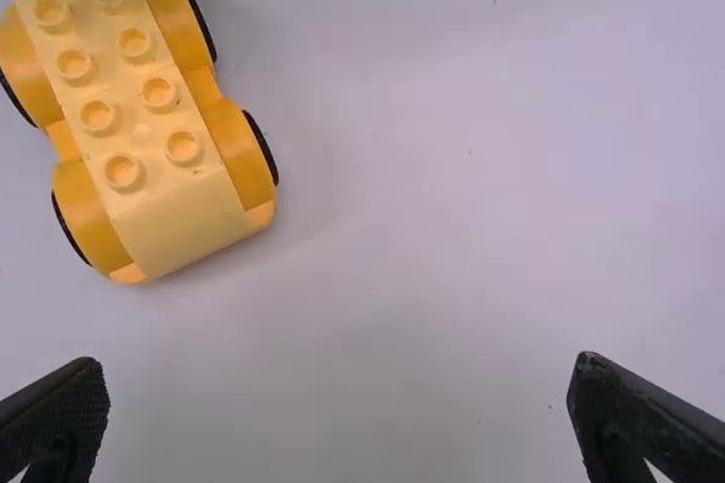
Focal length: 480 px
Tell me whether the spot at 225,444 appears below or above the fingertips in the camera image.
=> below
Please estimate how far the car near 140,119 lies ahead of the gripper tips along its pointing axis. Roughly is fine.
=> ~5 cm
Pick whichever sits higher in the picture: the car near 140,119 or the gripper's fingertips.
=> the car near 140,119
